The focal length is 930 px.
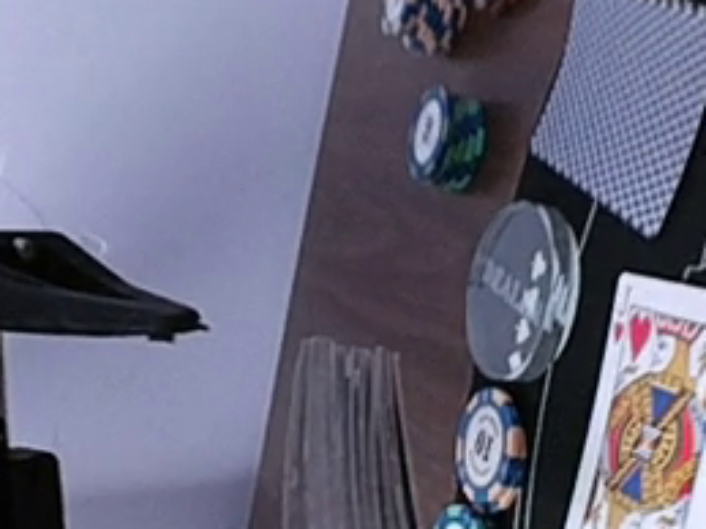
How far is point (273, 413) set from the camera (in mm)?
613

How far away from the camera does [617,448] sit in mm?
246

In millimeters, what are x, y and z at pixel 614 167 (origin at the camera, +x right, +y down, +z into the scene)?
(78, -28, 268)

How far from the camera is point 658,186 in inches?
9.70

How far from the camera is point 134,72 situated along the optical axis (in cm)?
62.8

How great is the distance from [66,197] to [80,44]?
0.108 meters

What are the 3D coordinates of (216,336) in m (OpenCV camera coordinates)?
(-0.095, 0.051, 0.639)

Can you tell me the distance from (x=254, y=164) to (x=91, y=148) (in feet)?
0.387

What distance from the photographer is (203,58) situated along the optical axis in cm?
64.0

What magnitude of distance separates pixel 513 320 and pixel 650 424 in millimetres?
75

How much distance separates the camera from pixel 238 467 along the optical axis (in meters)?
0.664

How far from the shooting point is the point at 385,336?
437 mm

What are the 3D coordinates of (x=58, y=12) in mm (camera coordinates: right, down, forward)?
(-207, -173, 607)

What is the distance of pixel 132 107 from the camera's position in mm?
633

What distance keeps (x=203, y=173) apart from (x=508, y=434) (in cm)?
40.9

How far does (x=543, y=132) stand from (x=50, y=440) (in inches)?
17.80

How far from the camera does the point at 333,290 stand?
20.77 inches

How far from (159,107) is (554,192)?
40.0cm

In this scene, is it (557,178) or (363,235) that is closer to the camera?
(557,178)
